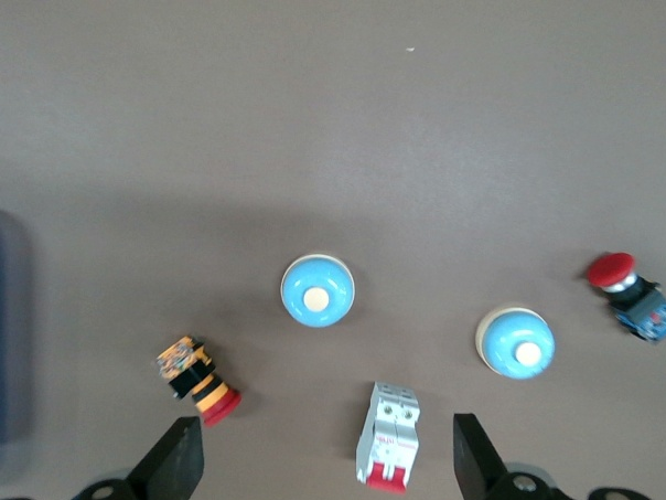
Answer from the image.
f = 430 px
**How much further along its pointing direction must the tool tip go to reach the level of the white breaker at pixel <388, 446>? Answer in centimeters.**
The white breaker at pixel <388, 446> is 16 centimeters ahead.

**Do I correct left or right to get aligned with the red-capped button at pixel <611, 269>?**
From what I can see, right.

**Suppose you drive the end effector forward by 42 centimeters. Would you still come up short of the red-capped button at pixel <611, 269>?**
no

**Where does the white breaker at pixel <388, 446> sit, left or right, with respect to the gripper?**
Right, no doubt.

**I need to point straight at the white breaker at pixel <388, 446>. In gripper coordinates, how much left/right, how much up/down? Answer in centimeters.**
The alignment correction needed for the white breaker at pixel <388, 446> in gripper coordinates is 4 centimeters to the right and 10 centimeters down.

